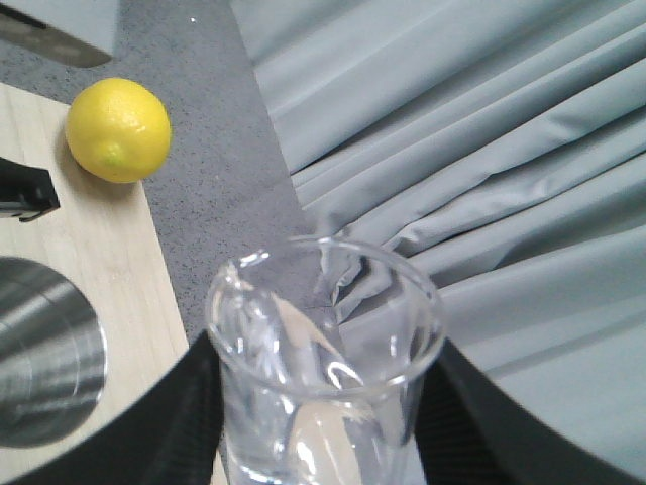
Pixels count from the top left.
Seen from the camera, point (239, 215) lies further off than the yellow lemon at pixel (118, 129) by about 24.2 centimetres.
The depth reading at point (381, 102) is 68.1 centimetres.
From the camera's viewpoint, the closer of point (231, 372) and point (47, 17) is point (231, 372).
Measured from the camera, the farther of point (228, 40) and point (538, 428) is point (228, 40).
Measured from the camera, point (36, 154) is 31.5 centimetres away.
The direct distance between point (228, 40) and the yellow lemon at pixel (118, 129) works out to 48.0 centimetres.
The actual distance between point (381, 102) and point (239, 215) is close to 26.9 centimetres.
